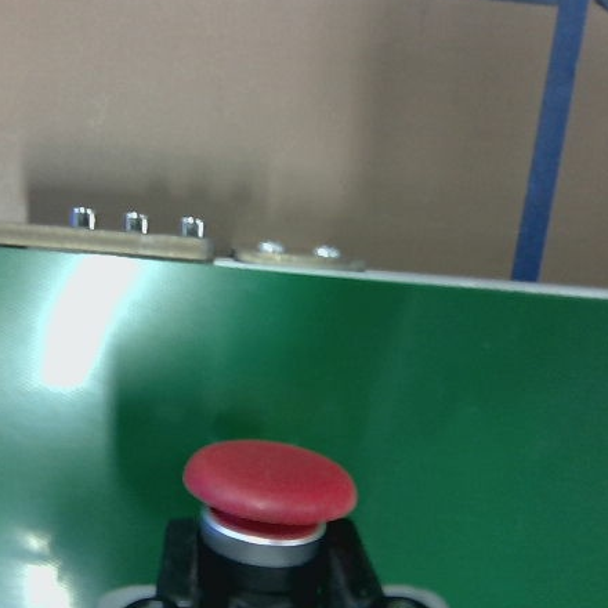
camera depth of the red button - 14.8 centimeters
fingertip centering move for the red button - left by 0.1 centimeters; up by 2.2 centimeters
